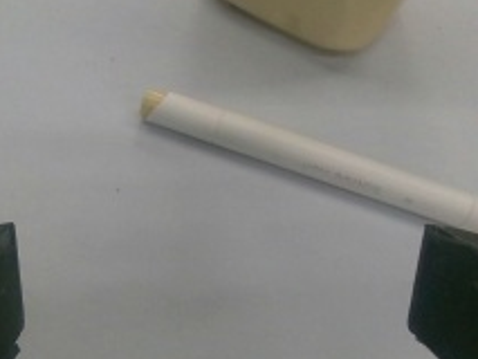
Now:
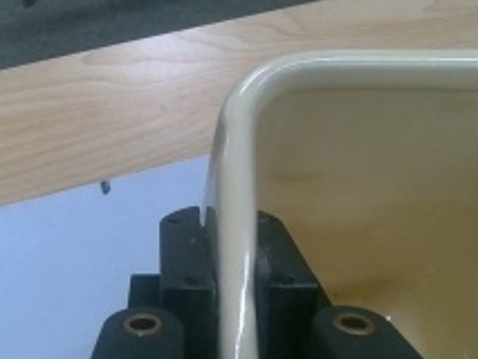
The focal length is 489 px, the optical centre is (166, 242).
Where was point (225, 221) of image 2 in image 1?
out of view
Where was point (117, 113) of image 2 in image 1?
out of view
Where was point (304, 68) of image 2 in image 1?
out of view
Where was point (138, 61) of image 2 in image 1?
out of view
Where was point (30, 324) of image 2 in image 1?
out of view
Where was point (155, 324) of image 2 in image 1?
on the gripper
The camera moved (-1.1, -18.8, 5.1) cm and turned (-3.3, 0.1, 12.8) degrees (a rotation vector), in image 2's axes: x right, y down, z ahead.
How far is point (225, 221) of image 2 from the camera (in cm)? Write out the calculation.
In image 1: out of view, so can't triangulate
Depth ≈ 8.9 cm
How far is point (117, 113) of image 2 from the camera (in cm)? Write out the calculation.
In image 1: out of view, so can't triangulate
Depth ≈ 25.6 cm
